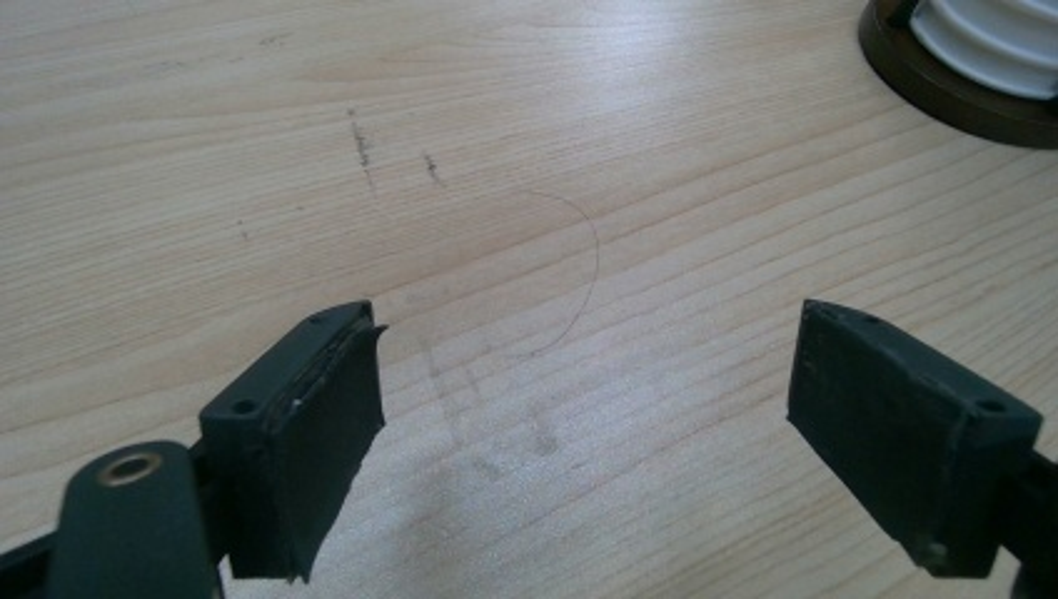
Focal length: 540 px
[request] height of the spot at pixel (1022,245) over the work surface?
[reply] Its height is 0.000 m.
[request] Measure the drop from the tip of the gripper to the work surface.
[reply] The tips are 0.037 m up.
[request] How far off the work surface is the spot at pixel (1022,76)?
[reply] It's 0.018 m up.
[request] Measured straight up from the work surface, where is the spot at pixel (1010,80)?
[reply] It's 0.016 m up.
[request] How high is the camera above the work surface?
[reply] The camera is at 0.138 m.
